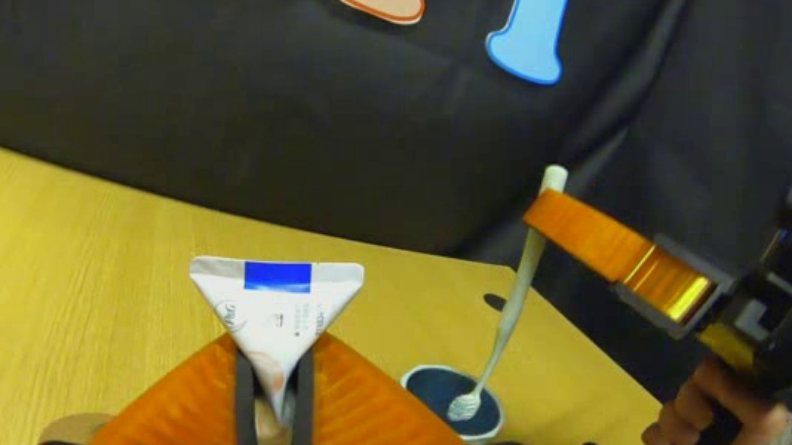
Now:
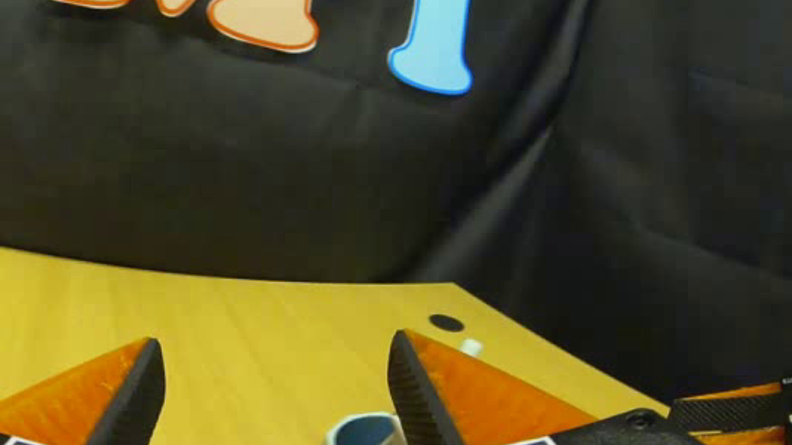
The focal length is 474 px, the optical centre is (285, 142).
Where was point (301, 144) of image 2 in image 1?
[395, 113]
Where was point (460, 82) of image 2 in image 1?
[550, 72]
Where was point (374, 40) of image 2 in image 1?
[475, 22]
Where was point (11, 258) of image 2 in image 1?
[103, 191]
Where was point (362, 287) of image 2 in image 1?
[428, 257]
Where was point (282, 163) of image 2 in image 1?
[374, 129]
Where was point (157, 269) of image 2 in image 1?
[240, 215]
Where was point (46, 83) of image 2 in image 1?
[163, 29]
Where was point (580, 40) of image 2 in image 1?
[667, 48]
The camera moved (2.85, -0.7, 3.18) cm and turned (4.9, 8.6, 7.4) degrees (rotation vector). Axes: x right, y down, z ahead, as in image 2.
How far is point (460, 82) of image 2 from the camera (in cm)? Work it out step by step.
Same point in image 1: (550, 72)
Lens distortion: too large to triangulate
Estimated depth ≈ 70.4 cm
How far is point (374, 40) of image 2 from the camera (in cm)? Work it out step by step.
Same point in image 1: (475, 22)
Lens distortion: too large to triangulate
Estimated depth ≈ 62.9 cm
